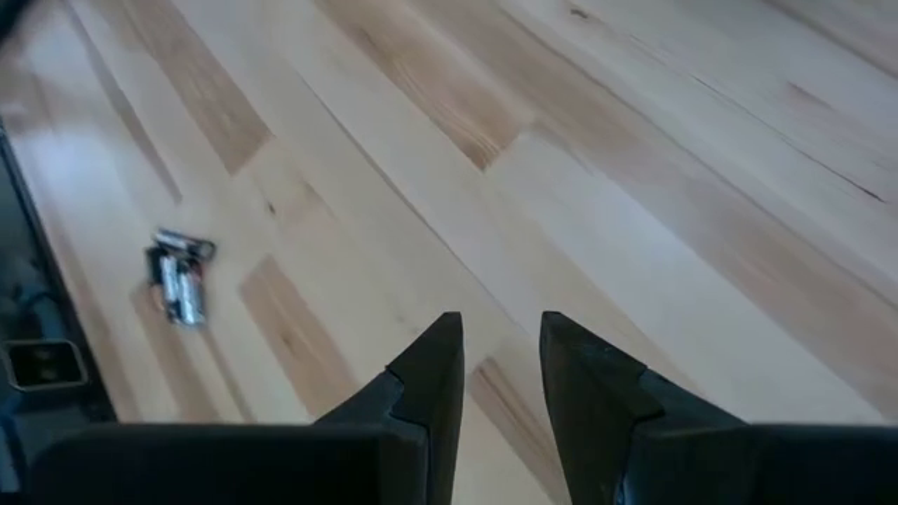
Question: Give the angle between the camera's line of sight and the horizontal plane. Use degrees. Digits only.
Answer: 65

